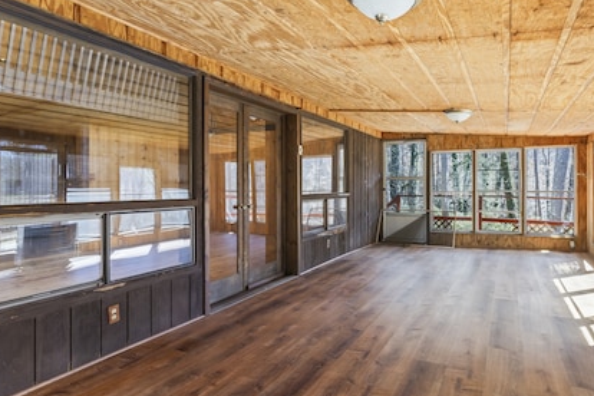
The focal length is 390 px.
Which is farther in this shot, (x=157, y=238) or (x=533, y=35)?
(x=157, y=238)

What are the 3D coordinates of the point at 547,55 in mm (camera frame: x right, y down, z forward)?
(1893, -1079, 2733)

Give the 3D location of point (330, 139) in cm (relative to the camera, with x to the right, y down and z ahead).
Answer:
(58, -95, 637)

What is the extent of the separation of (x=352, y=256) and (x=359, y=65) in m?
4.05

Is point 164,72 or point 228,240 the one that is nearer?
point 164,72

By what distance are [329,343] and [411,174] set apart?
5.86m

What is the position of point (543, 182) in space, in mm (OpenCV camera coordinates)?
(4857, -298, 7156)

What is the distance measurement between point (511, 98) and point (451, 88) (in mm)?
828

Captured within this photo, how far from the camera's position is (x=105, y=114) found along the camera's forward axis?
9.73ft

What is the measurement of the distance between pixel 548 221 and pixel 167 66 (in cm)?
733

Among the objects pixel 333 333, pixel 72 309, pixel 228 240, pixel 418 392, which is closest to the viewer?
pixel 418 392

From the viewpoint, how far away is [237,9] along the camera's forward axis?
2.46 m

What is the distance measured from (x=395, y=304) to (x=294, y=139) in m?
2.50

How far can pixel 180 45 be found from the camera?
330 cm

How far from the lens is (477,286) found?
4.57 meters

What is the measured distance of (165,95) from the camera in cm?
342

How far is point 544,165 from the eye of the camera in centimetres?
718

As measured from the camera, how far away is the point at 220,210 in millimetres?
4137

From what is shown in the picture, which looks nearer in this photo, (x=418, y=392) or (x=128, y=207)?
(x=418, y=392)

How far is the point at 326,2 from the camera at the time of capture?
2.24m

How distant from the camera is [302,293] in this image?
450 cm

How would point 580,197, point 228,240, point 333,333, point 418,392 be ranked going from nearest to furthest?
point 418,392 < point 333,333 < point 228,240 < point 580,197

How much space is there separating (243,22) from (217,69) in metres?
1.20
